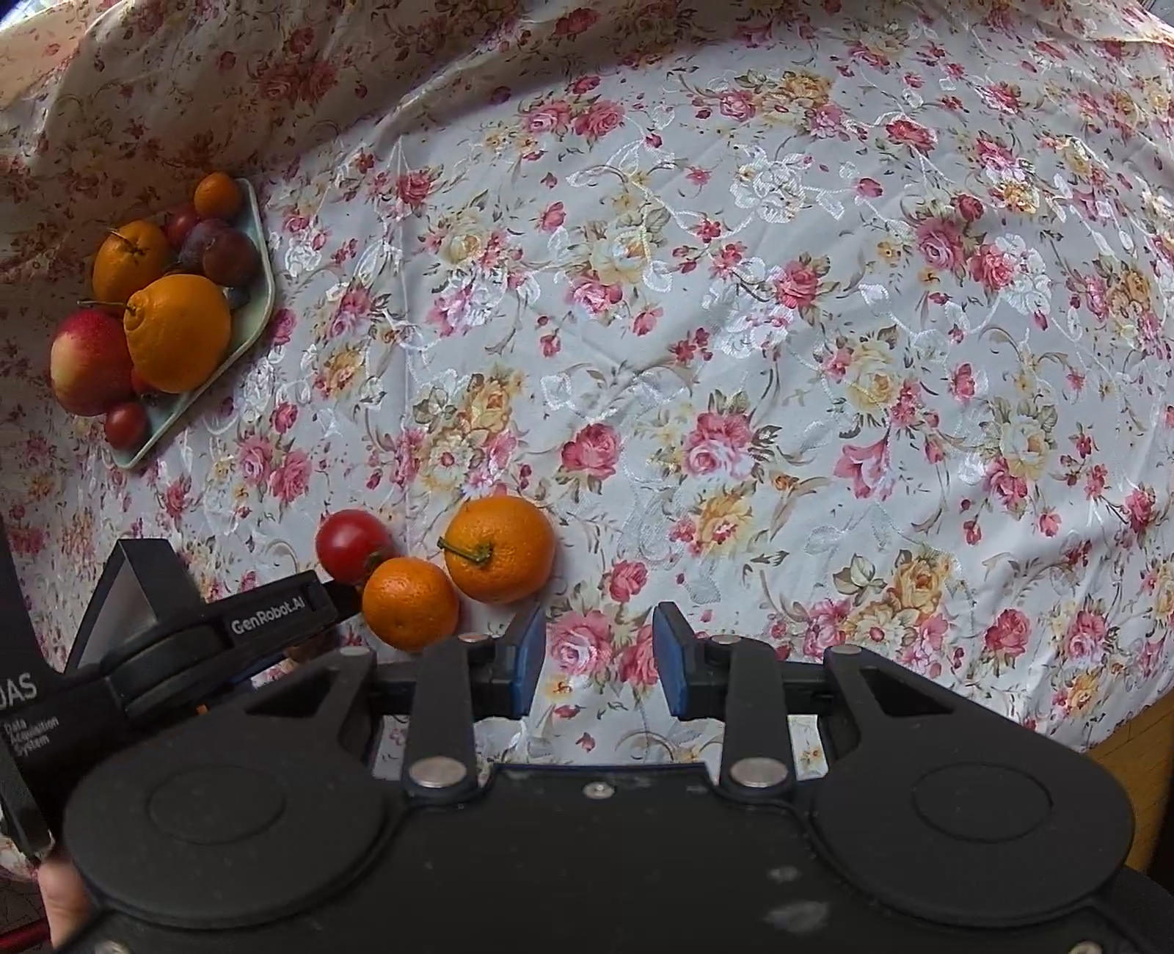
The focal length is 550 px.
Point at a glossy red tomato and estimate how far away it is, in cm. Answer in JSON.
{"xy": [352, 541], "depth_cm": 21.2}
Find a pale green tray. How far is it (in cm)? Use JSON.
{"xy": [165, 409], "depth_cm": 26.8}
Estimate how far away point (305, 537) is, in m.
0.241
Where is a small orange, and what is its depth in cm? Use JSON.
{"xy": [499, 541], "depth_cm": 19.5}
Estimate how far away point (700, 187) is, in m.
0.227
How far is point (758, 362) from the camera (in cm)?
21.2
